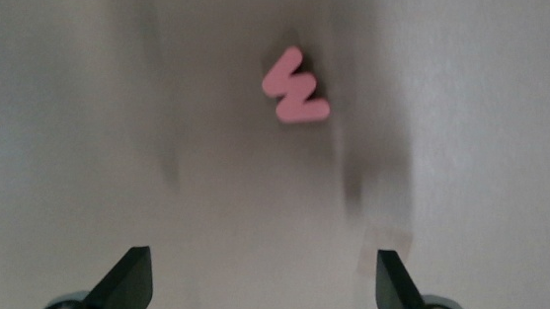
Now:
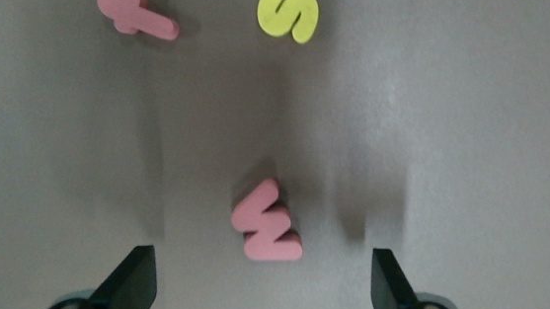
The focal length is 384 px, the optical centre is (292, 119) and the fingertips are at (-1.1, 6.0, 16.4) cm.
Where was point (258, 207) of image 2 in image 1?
[285, 71]
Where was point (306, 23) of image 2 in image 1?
out of view
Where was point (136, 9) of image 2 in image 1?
out of view
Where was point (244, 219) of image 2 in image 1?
[274, 84]
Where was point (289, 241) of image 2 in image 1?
[317, 100]
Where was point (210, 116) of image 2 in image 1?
out of view
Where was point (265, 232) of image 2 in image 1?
[294, 94]
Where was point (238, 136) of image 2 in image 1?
[261, 11]
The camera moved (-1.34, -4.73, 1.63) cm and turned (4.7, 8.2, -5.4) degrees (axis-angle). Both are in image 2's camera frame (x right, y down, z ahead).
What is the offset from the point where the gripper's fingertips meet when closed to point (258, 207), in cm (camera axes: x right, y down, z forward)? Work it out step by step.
Match in image 1: (285, 71)
Lens distortion: small
Corrected for the turn = (285, 71) rotated by (-4.7, -8.2, 5.4) degrees = (233, 99)
Shift in y = 99 - 207 = -108 px
Pixels from centre = 99 - 119 = -20 px
Depth = (focal length * move down - pixels from centre * move ahead) / shift = (384 * (-4.73) - (-20) * 1.63) / (-108) = (-1816.32 - (-32.6)) / (-108) = -1783.72 / (-108) = 16.5 cm
Right of the camera = (x - centre x) * depth / focal length = (258 - 292) * 16.5 / 384 = -1.5 cm
Down from the camera = (y - centre y) * depth / focal length = (207 - 119) * 16.5 / 384 = 3.8 cm
From the fingertips = (right, down, depth) - fingertips = (-1.5, 3.8, 16.5) - (-1.1, 6.0, 16.4) = (-0.4, -2.2, 0.1) cm
Between the fingers? no
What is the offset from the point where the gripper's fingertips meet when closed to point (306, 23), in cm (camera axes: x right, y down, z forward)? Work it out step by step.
Match in image 1: out of view, so can't triangulate
Depth ≈ 15.7 cm
Right of the camera = (x - centre x) * depth / focal length = (306 - 292) * 15.7 / 384 = 0.6 cm
Down from the camera = (y - centre y) * depth / focal length = (23 - 119) * 15.7 / 384 = -3.9 cm
From the fingertips = (right, down, depth) - fingertips = (0.6, -3.9, 15.7) - (-1.1, 6.0, 16.4) = (1.7, -9.9, -0.7) cm
Between the fingers? no
